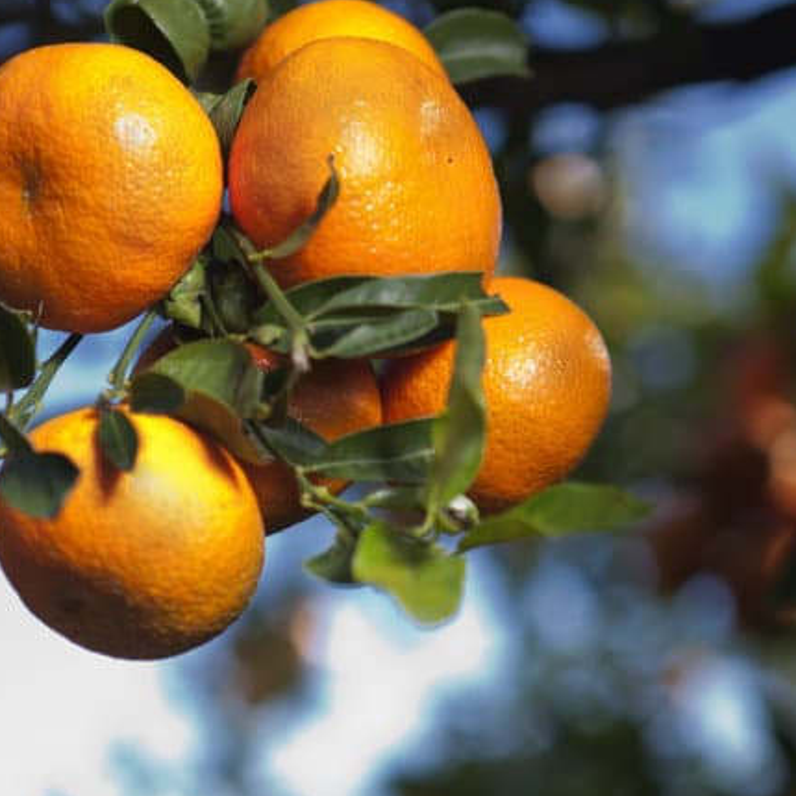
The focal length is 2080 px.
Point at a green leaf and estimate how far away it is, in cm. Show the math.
Position in the image: (389, 295)
Edges: (260, 311), (498, 298)
Span in pixels = sqrt((498 - 260)^2 + (311 - 298)^2) = 238 px
Actual span ≈ 5.6 cm
Depth = focal length * actual span / span in pixels = 2080 * 5.6 / 238 = 48.9 cm
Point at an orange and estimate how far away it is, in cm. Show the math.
Position in the image: (84, 182)
Edges: (73, 330), (95, 45)
Span in pixels = sqrt((95 - 73)^2 + (330 - 45)^2) = 286 px
Actual span ≈ 6.9 cm
Depth = focal length * actual span / span in pixels = 2080 * 6.9 / 286 = 50.2 cm
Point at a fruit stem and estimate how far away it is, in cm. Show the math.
Position in the image: (278, 304)
Edges: (236, 230), (310, 365)
Span in pixels = sqrt((310 - 236)^2 + (365 - 230)^2) = 154 px
Actual span ≈ 3.6 cm
Depth = focal length * actual span / span in pixels = 2080 * 3.6 / 154 = 48.6 cm
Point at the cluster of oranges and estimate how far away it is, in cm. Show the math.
Position in the image: (150, 210)
Edges: (39, 615), (411, 26)
Span in pixels = sqrt((411 - 39)^2 + (615 - 26)^2) = 697 px
Actual span ≈ 16.9 cm
Depth = focal length * actual span / span in pixels = 2080 * 16.9 / 697 = 50.4 cm
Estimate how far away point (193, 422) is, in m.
0.506
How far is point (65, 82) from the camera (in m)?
0.501
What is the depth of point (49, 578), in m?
0.492
